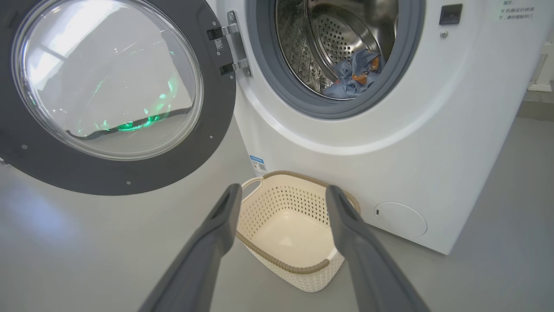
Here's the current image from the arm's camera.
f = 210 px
Prompt: Give the pixel coordinates of the basket. Don't guess: give "missing" if it isn't shown.
Response: <289, 234>

Prompt: Please determine how far apart point <276, 226> and the clothes at <355, 73> are. Don't guess: give "missing" if it isn't shown.
Response: 453 mm.

Prompt: Find the steel drum and give the pixel. Don't guess: give "missing" if it isn't shown.
Response: <341, 38>

Prompt: Could you estimate how far point <436, 64> is from the camera?
Response: 279 mm.

Prompt: Point to an open door. Don't guess: give "missing" if it isn't shown.
Response: <108, 95>

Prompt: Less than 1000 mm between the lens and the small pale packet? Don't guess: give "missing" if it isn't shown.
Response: missing

